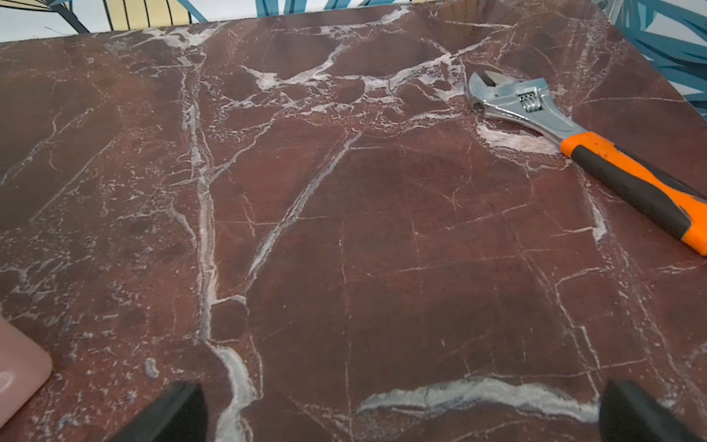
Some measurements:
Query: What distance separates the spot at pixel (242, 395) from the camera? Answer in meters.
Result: 0.196 m
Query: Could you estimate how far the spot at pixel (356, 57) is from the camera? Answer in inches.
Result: 13.1 in
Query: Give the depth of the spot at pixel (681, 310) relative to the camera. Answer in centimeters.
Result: 19.1 cm
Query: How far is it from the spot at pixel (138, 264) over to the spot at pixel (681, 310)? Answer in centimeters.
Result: 27.5 cm
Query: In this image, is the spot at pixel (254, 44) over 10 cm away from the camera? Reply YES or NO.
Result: YES
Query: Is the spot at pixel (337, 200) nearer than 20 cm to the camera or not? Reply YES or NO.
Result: NO
